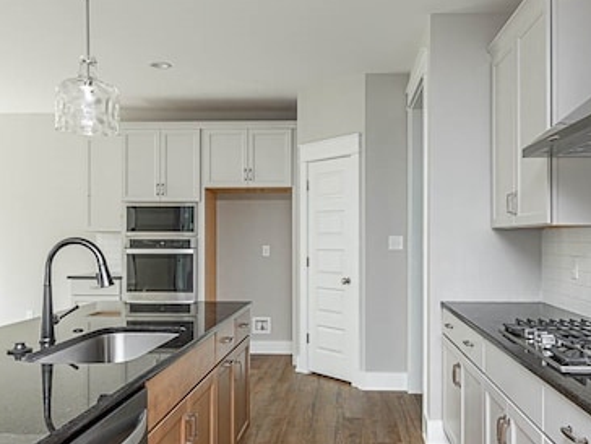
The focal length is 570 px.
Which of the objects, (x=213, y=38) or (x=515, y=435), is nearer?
(x=515, y=435)

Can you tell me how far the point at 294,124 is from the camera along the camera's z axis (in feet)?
19.5

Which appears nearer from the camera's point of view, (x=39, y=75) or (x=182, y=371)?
(x=182, y=371)

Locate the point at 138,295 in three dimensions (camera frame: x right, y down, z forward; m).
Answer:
(-1.59, 0.75, 5.94)

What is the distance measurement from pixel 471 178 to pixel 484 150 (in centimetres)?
19

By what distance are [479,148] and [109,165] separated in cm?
428

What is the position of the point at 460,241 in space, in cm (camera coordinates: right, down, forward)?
(102, 12, 348)

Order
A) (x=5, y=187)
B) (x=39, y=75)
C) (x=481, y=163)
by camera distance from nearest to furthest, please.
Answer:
(x=481, y=163) < (x=39, y=75) < (x=5, y=187)

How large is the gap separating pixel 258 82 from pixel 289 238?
1904 mm

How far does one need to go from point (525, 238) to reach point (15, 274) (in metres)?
5.66

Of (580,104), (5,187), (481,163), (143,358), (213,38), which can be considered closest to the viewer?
(143,358)

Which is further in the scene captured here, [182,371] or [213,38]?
[213,38]

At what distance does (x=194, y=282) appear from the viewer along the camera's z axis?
19.3ft

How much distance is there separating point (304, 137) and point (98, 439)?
436 cm

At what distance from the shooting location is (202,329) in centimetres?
244

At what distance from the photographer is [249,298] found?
256 inches

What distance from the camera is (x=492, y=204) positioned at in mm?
3436

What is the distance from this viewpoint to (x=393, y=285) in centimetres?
482

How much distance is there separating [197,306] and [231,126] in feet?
10.3

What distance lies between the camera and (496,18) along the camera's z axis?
11.5 ft

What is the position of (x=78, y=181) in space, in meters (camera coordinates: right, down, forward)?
(-2.43, -0.45, 6.59)

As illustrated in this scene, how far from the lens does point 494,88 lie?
11.1 feet

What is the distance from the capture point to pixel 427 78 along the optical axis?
3.57m
